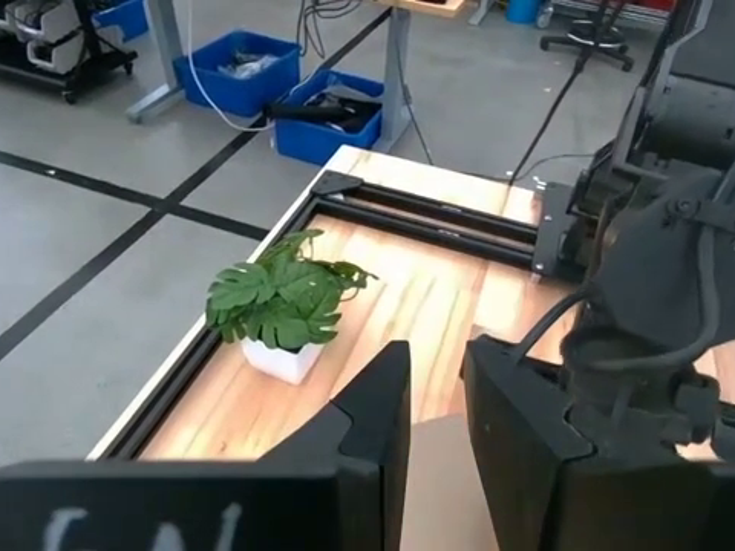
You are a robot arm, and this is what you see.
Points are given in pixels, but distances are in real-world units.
Query: If I drew a straight line from the spot at pixel (219, 55) to the spot at pixel (408, 499), how long would it be?
Result: about 2.84 metres
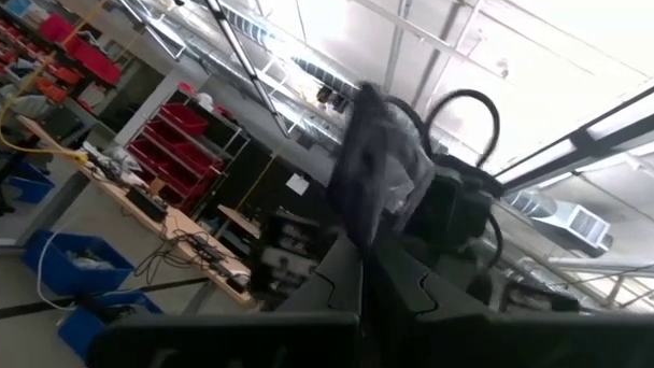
Query: If I drew a straight line from the spot at pixel (122, 42) to the spot at pixel (364, 70), how long would it be?
Result: about 3.73 metres
